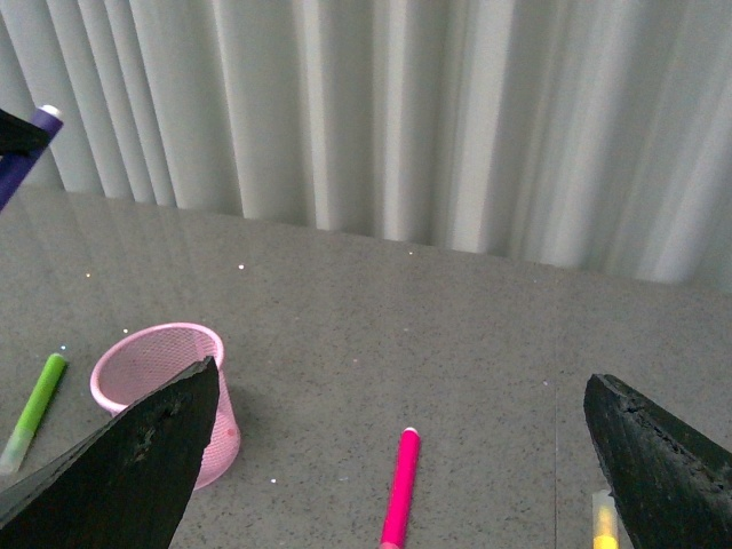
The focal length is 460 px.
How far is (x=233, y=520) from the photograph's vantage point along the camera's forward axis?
12.91 inches

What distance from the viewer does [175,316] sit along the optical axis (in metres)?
0.536

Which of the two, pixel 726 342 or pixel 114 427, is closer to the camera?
pixel 114 427

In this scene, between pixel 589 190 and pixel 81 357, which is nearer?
pixel 81 357

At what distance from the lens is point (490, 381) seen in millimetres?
444

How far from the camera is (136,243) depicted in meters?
0.689

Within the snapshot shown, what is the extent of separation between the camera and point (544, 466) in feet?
1.198

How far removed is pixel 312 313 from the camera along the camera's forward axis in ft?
1.764

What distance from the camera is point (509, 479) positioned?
35.4 centimetres

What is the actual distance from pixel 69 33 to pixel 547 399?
84.5 cm

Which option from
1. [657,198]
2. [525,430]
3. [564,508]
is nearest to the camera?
[564,508]

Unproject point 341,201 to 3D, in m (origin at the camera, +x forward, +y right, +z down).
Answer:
(0.714, -0.038, -0.123)

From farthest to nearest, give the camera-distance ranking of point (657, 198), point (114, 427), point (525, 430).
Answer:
point (657, 198)
point (525, 430)
point (114, 427)

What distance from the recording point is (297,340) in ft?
1.631

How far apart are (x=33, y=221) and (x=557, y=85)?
830mm

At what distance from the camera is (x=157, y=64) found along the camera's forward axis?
2.180ft

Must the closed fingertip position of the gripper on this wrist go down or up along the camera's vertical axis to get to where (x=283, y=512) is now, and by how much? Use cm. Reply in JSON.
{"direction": "down", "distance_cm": 14.9}

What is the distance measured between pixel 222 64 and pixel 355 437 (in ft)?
1.786

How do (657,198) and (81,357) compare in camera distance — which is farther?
(657,198)

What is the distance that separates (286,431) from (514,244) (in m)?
0.453

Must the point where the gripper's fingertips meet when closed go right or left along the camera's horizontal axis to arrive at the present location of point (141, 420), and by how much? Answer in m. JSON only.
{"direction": "left", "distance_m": 0.046}

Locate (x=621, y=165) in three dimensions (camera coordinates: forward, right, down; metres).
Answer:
(0.580, 0.328, -0.148)

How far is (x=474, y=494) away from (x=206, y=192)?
652 mm

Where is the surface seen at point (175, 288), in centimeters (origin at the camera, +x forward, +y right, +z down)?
(58.6, -24.5, 1.1)

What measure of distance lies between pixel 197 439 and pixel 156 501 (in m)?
0.014

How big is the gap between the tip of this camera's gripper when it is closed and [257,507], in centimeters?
29.1

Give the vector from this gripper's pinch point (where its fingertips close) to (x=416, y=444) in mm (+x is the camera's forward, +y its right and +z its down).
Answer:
(273, 34, 112)
